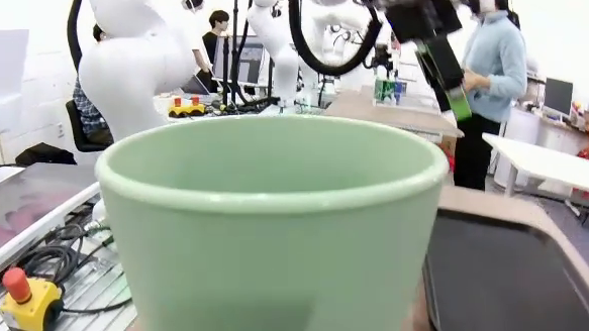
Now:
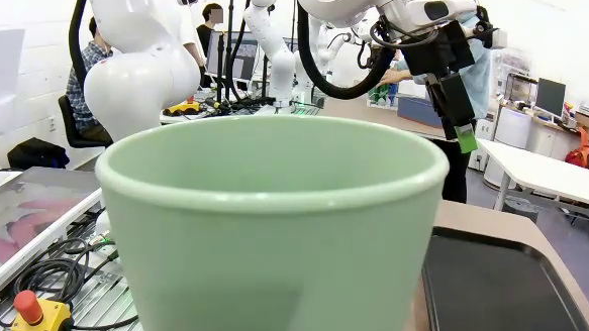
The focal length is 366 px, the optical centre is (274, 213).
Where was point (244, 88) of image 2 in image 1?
[251, 92]
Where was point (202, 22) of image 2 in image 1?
[209, 29]
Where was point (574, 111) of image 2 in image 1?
[582, 110]
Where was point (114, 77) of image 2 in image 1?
[107, 59]
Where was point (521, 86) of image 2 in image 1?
[529, 87]
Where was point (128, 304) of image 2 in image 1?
[121, 288]
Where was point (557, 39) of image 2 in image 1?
[563, 39]
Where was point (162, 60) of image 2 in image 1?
[156, 45]
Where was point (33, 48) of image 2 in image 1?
[41, 55]
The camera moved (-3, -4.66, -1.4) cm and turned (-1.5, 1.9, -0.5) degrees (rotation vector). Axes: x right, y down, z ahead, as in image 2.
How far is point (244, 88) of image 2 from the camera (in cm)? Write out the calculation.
Match in image 1: (251, 92)
Lens distortion: small
With the camera's turn undone = (251, 92) rotated by (1.5, -1.9, 0.5) degrees = (240, 81)
Parallax in y = 81 - 88 = -7 px, too small to triangulate
Depth: about 242.0 cm
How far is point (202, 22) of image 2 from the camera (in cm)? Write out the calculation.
Match in image 1: (209, 29)
Lens distortion: too large to triangulate
Depth: about 343.0 cm
